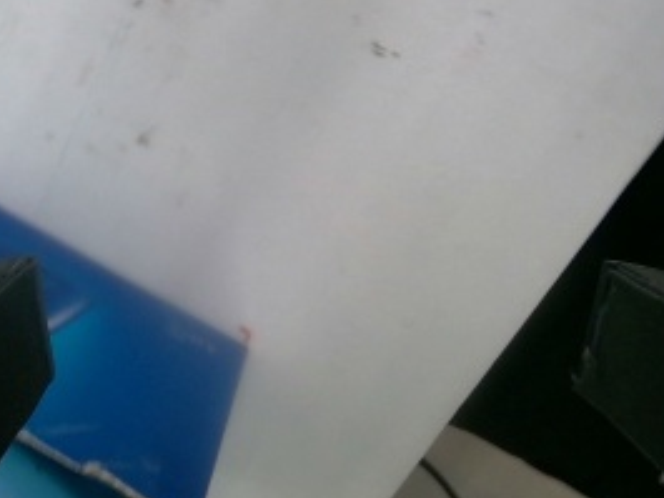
Question: Okay, pixel (176, 68) versus pixel (169, 411): which one's closer to the camera?
Answer: Pixel (169, 411)

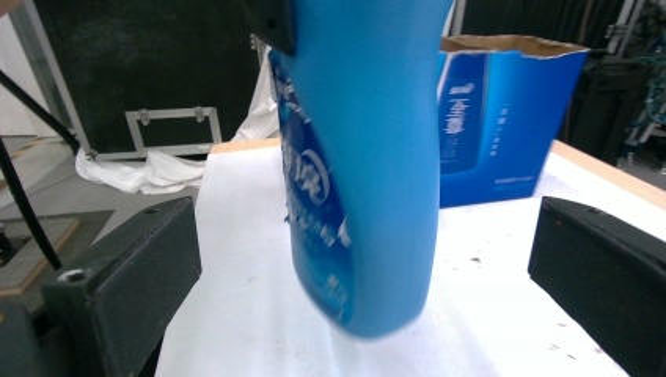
Question: Okay, pixel (641, 316) versus pixel (250, 167): which one's closer to the camera?
Answer: Pixel (641, 316)

